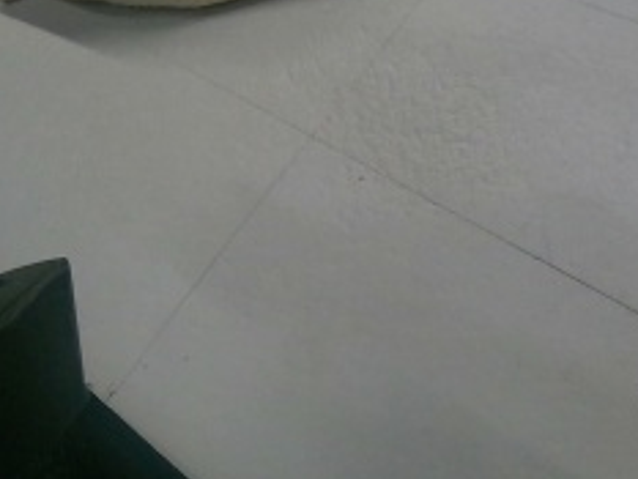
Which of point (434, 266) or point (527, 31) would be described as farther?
point (527, 31)

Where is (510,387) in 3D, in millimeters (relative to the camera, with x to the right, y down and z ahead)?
(53, 41, 164)

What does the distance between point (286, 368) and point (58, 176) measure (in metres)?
0.113

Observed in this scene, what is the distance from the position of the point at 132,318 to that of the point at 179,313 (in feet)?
0.052

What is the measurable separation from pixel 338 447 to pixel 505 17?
157 millimetres

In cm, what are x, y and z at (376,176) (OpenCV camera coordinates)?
(1.9, -2.1, 19.6)

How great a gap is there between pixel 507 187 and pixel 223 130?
0.327 ft

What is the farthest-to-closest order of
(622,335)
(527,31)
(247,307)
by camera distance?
1. (527,31)
2. (247,307)
3. (622,335)

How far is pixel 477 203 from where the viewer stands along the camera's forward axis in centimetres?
18.7

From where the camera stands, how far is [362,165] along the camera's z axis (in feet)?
0.652

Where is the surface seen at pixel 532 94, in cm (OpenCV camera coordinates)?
(7.1, -4.8, 19.9)

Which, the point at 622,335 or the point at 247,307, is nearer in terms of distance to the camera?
the point at 622,335

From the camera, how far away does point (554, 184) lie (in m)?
0.185

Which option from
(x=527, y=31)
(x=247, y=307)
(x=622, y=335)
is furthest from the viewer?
(x=527, y=31)

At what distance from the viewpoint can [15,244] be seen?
0.209 metres

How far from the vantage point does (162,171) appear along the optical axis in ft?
0.691

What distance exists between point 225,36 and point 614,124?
0.142 metres

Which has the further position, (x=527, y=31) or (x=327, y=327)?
(x=527, y=31)

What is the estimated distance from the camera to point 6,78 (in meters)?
0.241

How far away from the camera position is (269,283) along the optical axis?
188 millimetres

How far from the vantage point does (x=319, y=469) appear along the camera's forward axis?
0.538 feet

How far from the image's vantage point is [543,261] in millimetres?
176

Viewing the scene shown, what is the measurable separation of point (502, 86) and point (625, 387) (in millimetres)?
103
